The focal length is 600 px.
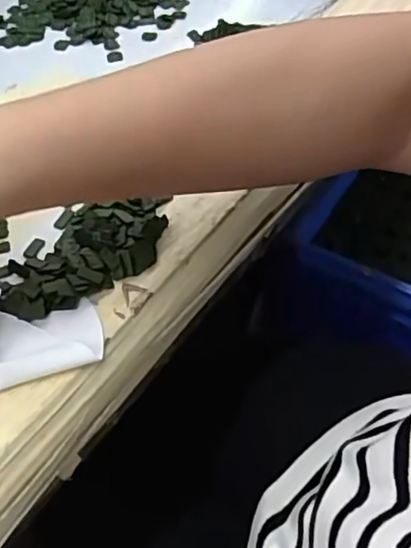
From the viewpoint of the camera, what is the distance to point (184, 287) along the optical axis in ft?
1.07

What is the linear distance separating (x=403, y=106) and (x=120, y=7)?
284mm

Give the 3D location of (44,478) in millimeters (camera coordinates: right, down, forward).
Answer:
(-76, 96, 279)

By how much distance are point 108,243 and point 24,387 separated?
3.48 inches

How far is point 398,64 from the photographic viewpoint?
0.864ft

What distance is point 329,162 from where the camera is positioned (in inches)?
11.34

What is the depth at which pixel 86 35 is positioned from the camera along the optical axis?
1.484 feet

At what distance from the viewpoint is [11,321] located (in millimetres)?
300

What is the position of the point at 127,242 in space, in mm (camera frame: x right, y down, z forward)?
(-42, -17, 323)

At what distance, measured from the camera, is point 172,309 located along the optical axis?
1.059 feet

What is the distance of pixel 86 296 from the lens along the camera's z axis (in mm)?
310

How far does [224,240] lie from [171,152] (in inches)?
3.79

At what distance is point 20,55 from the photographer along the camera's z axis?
0.45 metres

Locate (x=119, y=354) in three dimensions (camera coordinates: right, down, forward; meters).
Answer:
(-0.043, 0.040, 0.299)

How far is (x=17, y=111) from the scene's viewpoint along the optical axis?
23.4 centimetres

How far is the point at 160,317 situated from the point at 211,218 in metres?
0.07

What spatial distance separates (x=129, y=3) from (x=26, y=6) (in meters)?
0.09

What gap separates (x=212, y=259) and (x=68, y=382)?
10.7 cm
